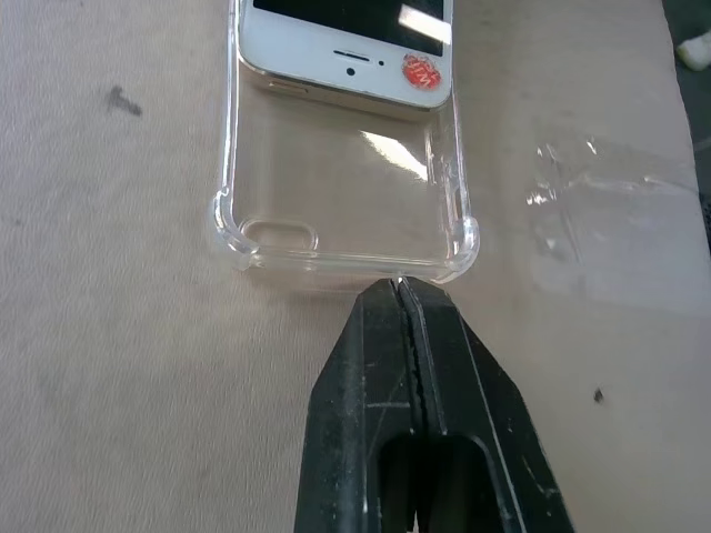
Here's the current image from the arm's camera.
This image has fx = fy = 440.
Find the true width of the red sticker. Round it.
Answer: 1 centimeter.
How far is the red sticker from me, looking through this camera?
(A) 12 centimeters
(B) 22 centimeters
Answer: A
